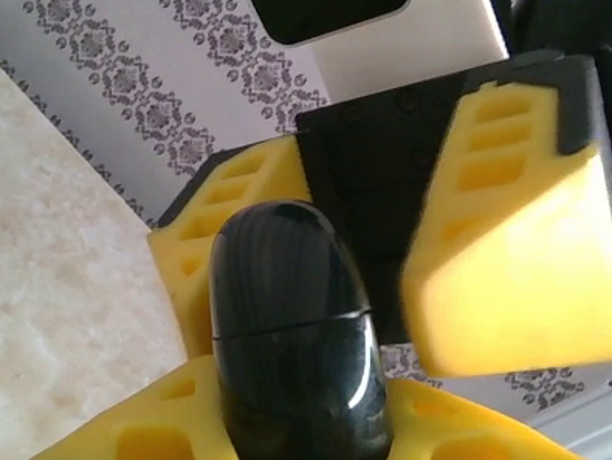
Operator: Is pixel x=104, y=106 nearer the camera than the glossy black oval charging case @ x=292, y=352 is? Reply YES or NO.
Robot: NO
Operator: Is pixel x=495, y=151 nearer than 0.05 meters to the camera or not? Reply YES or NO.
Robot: NO
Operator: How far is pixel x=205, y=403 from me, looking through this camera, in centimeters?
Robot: around 8.0 centimeters
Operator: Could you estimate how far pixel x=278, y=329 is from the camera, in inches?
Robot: around 2.8 inches
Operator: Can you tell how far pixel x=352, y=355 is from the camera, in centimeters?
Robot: around 7.2 centimeters
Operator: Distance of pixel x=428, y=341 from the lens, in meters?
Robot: around 0.085 meters
